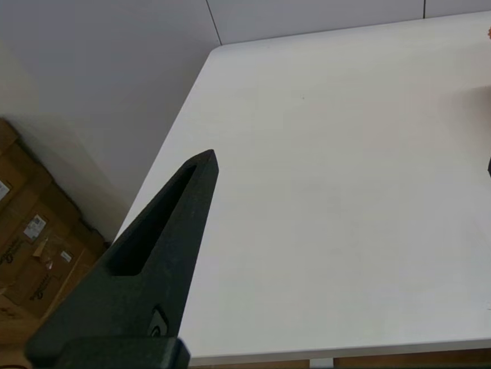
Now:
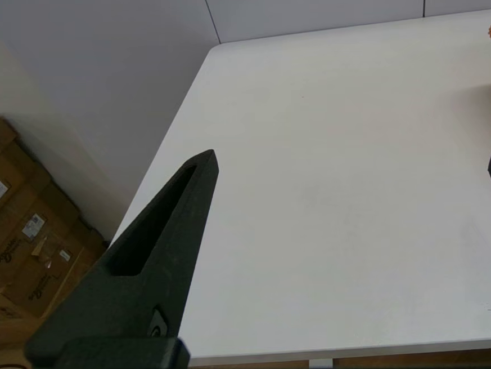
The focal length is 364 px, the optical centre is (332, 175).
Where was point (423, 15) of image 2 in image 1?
[424, 16]
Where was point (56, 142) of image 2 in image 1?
[57, 143]
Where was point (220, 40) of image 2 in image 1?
[221, 41]
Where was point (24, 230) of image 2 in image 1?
[26, 231]
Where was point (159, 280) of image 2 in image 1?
on the gripper
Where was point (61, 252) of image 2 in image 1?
[62, 253]
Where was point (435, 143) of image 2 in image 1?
[435, 144]
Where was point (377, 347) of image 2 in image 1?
[377, 347]
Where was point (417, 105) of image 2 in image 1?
[417, 106]
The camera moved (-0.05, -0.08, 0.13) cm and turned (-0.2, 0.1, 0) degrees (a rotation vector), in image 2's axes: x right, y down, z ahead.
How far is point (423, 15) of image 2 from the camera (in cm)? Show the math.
In image 1: (424, 16)
Lens distortion: small
With the camera's turn undone = (424, 16) rotated by (0.2, -0.1, 0) degrees = (423, 15)
Disparity in x = 423 - 423 = 0 px, too small to triangulate
Depth by eye ~ 67.8 cm
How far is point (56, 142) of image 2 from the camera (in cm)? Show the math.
In image 1: (57, 143)
Lens distortion: small
With the camera's turn undone = (57, 143) rotated by (0.2, -0.1, 0) degrees = (56, 142)
Disparity in x = 56 - 56 = 0 px, too small to triangulate
Depth by eye ~ 87.0 cm
